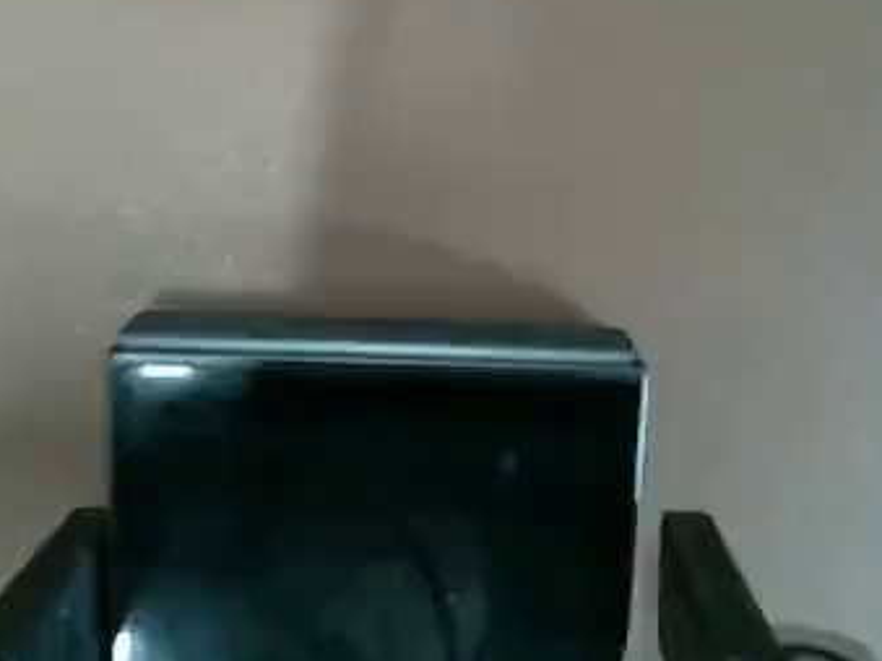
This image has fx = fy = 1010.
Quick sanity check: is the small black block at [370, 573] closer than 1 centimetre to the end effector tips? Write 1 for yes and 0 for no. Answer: 0
